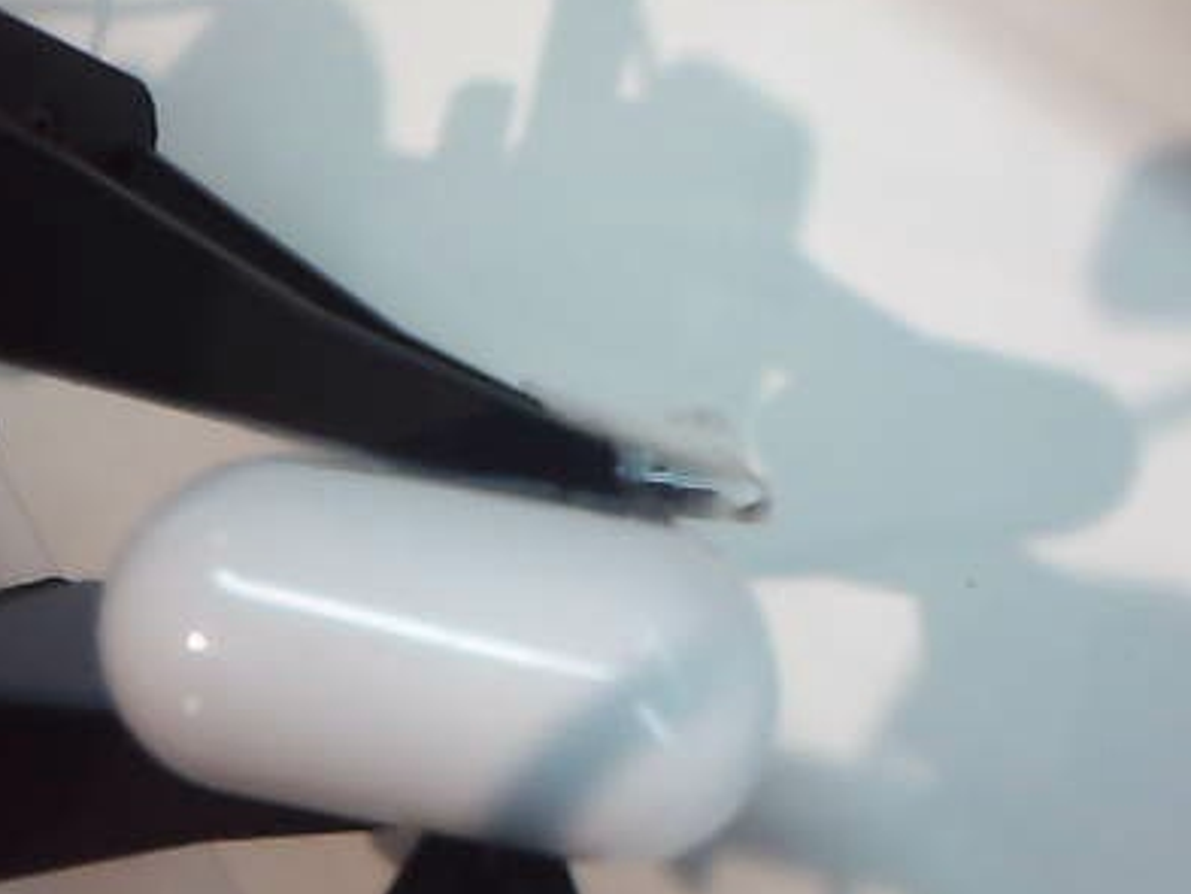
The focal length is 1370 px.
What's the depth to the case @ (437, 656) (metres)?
0.083 m or so.
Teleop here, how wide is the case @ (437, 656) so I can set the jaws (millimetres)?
21 mm
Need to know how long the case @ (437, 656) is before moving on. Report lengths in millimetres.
43 mm, roughly.
